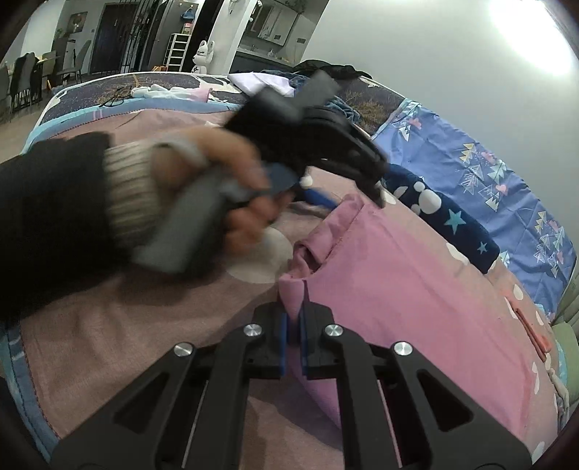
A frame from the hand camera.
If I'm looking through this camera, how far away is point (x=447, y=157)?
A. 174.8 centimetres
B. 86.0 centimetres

B

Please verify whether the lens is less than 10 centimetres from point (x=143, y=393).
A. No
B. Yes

B

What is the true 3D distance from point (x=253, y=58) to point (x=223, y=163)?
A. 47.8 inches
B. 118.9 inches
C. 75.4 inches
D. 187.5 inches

B

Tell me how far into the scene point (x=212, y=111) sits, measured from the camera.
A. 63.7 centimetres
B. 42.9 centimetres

B

